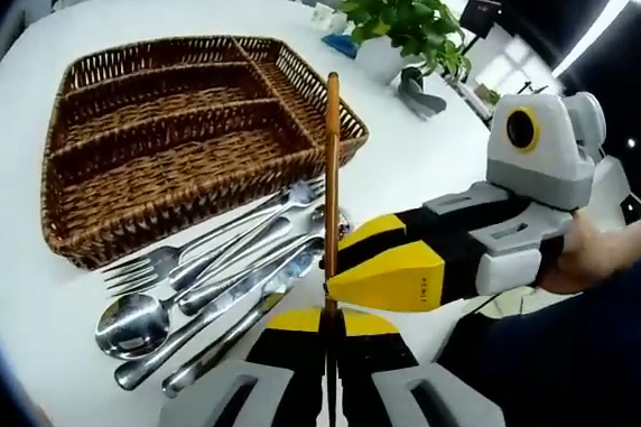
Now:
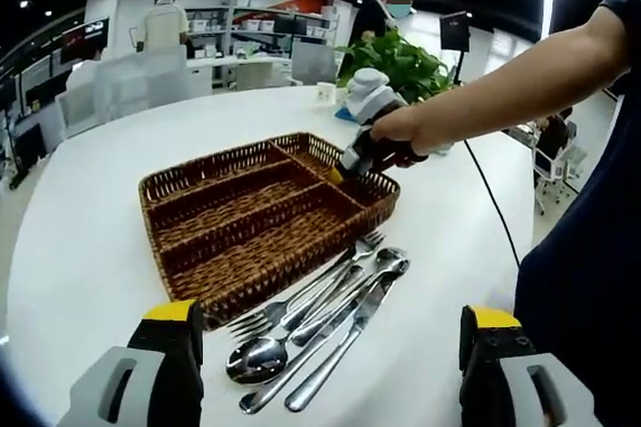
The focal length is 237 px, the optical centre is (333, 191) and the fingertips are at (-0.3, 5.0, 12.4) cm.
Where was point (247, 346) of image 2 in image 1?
[121, 306]
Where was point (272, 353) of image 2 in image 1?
[151, 320]
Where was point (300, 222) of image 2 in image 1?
[232, 141]
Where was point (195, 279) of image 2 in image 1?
[86, 196]
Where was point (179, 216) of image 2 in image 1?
[95, 110]
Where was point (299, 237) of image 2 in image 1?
[224, 160]
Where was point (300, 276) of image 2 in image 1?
[207, 215]
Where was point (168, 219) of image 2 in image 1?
[82, 112]
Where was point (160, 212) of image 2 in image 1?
[74, 102]
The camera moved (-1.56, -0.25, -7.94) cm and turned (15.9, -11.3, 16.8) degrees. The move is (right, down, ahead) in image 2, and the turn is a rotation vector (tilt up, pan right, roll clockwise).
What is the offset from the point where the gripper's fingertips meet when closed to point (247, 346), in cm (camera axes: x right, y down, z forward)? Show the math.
Same point in image 1: (121, 306)
Lens distortion: too large to triangulate
Depth by eye: about 16.7 cm
Right of the camera: about -7.6 cm
Down from the camera: about 13.7 cm
Offset = (right, down, depth) - fingertips = (-7.6, 13.7, 16.7) - (-0.3, 5.0, 12.4) = (-7.3, 8.7, 4.3) cm
Between the fingers? no
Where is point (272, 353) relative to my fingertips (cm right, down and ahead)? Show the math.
Same point in image 1: (151, 320)
Lens distortion: too large to triangulate
Depth by eye: about 16.8 cm
Right of the camera: about -5.3 cm
Down from the camera: about 14.2 cm
Offset = (right, down, depth) - fingertips = (-5.3, 14.2, 16.8) - (-0.3, 5.0, 12.4) = (-5.0, 9.2, 4.4) cm
Between the fingers? no
